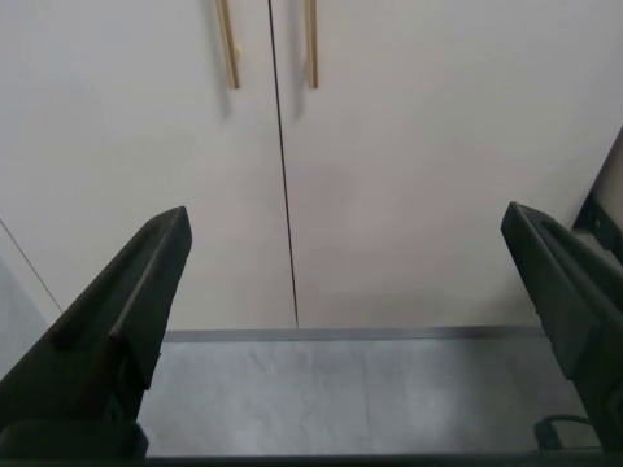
(1) Which is nearest the camera out of the spot at pixel (406, 87) and the spot at pixel (373, 356)? Use a full sentence.
Solution: Of the spot at pixel (406, 87) and the spot at pixel (373, 356), nearest the camera position is the spot at pixel (406, 87).
(2) The spot at pixel (321, 200) — depth? Use a full sentence.
Solution: As far as I can tell, the spot at pixel (321, 200) is 0.52 m from the camera.
(3) Which is at less depth: the spot at pixel (589, 110) or the spot at pixel (447, 328)? Use a full sentence.
Solution: When the spot at pixel (589, 110) and the spot at pixel (447, 328) are compared by distance to the camera, the closer is the spot at pixel (589, 110).
(4) What's the distance from my viewpoint to the spot at pixel (399, 38)? Use a full sentence.
Solution: Along the camera's viewing axis, the spot at pixel (399, 38) is 0.40 m out.
(5) Tell me the distance between the camera and the spot at pixel (187, 64). Use a full sentence.
Solution: Seen from the camera, the spot at pixel (187, 64) lies at a depth of 0.41 m.
(6) Measure the spot at pixel (406, 87) to the spot at pixel (187, 64), straight line. Use a full sentence.
Solution: The straight-line distance between the spot at pixel (406, 87) and the spot at pixel (187, 64) is 0.22 m.
